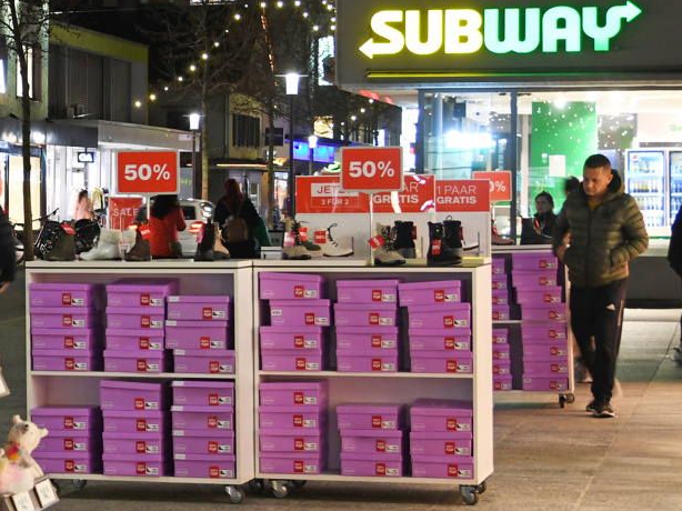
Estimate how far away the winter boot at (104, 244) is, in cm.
858.6
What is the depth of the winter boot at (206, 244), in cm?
860.2
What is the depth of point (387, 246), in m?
8.250
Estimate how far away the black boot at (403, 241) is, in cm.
1023.4
